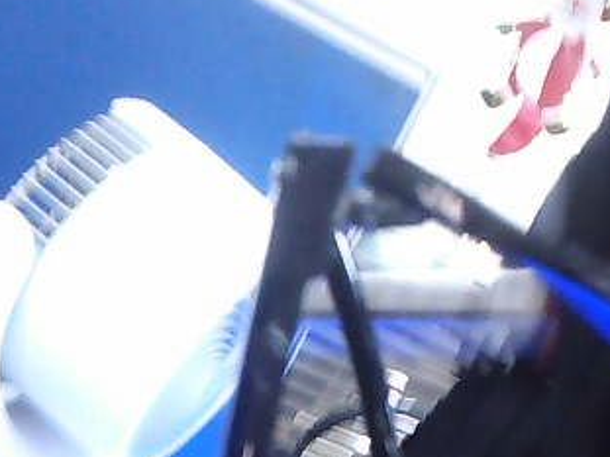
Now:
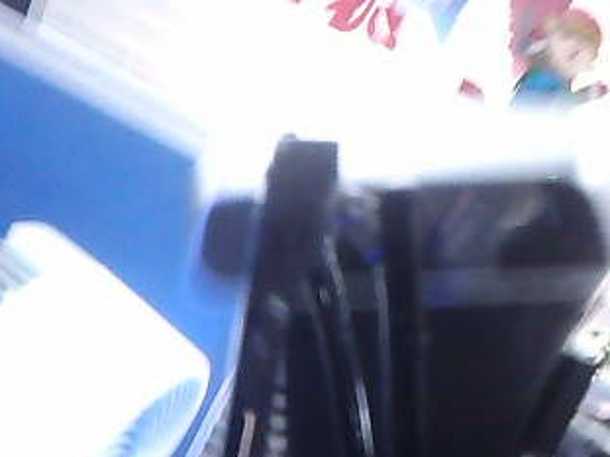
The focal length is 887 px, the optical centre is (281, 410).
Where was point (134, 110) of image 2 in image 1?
out of view
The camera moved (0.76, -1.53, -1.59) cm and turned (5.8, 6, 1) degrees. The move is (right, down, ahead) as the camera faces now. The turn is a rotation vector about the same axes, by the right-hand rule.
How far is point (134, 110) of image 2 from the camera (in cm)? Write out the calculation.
Match in image 1: out of view, so can't triangulate
Depth by eye ≈ 66.9 cm
